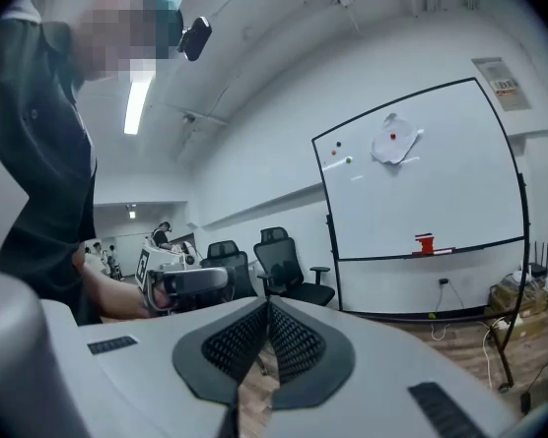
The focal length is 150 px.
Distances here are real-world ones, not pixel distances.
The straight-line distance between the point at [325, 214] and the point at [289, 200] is 48 centimetres.
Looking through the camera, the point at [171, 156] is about 292 centimetres away.
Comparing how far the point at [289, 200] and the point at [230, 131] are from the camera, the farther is the point at [230, 131].
